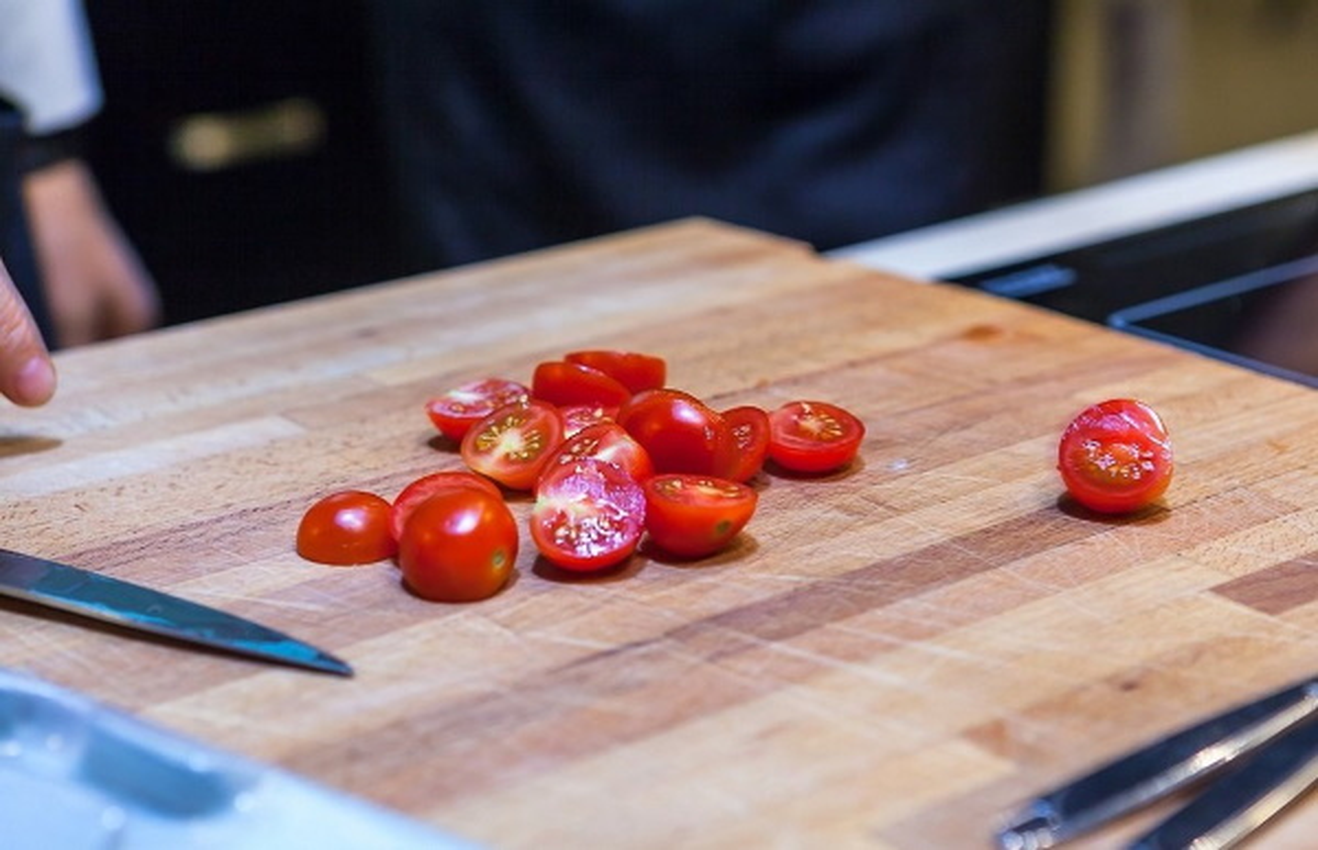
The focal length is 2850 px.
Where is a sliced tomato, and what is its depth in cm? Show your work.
Position in the image: (458, 545)
Edge pixels: (405, 580), (510, 512)
Size in the image = √((510 − 405)² + (580 − 512)²) = 125 px
Physical size ≈ 3.0 cm
Depth = focal length × physical size / size in the image = 2850 × 3.0 / 125 = 68.4 cm
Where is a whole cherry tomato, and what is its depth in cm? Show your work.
Position in the image: (1114, 457)
Edge pixels: (1070, 493), (1160, 420)
Size in the image = √((1160 − 1070)² + (493 − 420)²) = 116 px
Physical size ≈ 2.9 cm
Depth = focal length × physical size / size in the image = 2850 × 2.9 / 116 = 71.2 cm
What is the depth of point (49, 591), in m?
0.683
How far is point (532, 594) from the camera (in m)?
0.690
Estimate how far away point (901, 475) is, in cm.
75.1
